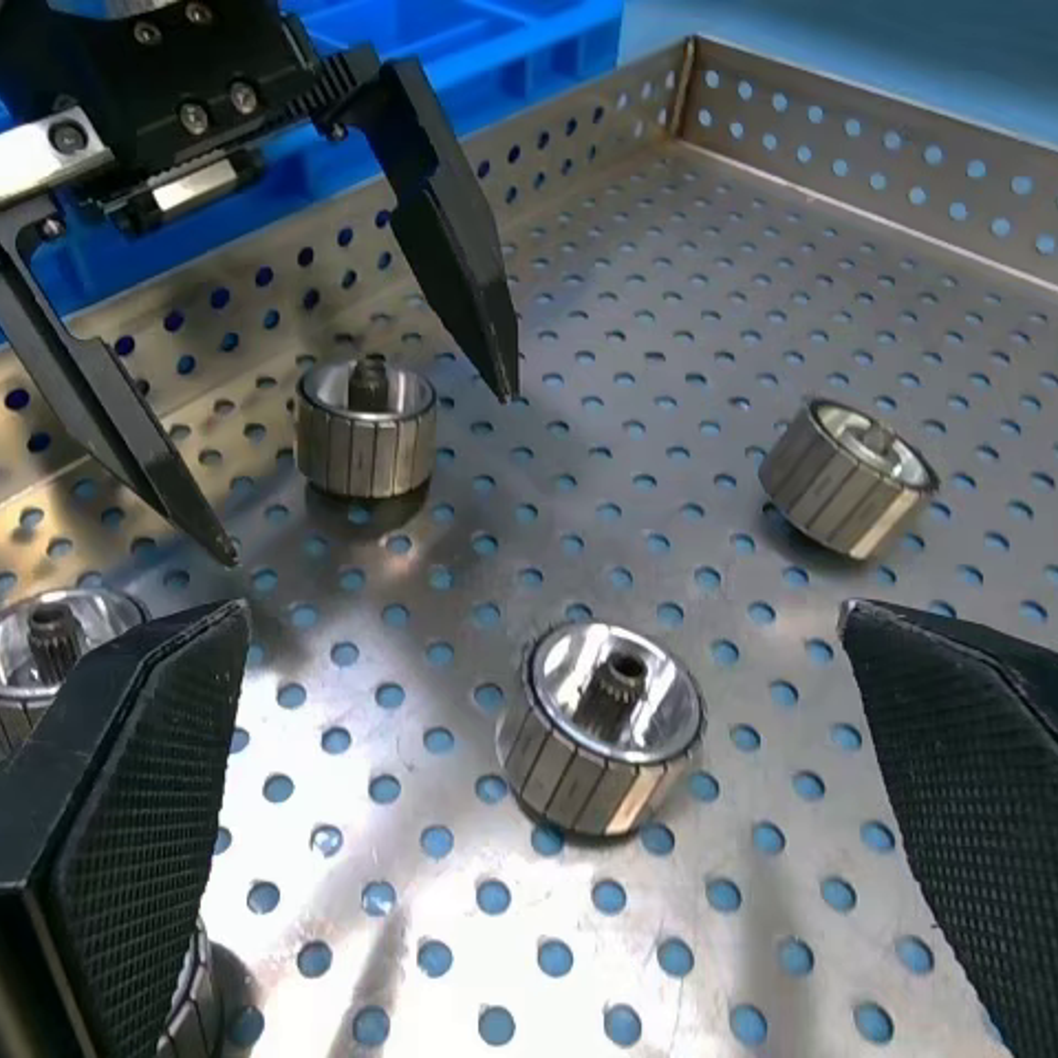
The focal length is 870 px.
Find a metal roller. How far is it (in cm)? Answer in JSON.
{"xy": [843, 474], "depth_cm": 19.6}
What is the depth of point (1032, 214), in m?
0.287
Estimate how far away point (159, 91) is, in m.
0.155
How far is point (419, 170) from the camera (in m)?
0.196
